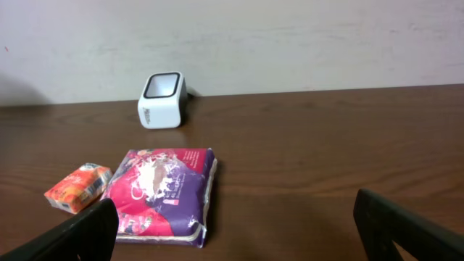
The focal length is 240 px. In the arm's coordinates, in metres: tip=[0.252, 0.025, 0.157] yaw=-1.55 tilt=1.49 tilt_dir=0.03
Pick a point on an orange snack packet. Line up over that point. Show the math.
Orange snack packet: at (77, 189)
Spot straight below the gripper: below the image
Offset right in the image ≈ -0.225 m
Offset up in the image ≈ 0.174 m
Image right, in the arm's axes = (cos(yaw), sin(yaw)) = (cos(-1.55), sin(-1.55)) = (0.021, -1.000)
Image up, in the arm's axes = (-sin(yaw), cos(yaw)) = (1.000, 0.021)
Move = offset right × image right + offset up × image up = -0.225 × (0.021, -1.000) + 0.174 × (1.000, 0.021) = (0.169, 0.229) m
Goal = tip + move = (0.252, 0.025) + (0.169, 0.229) = (0.421, 0.254) m
Distance to move = √(0.169² + 0.229²) = 0.285 m
Lined up before the move (within 0.02 m)? 0.285 ≥ 0.02, so no
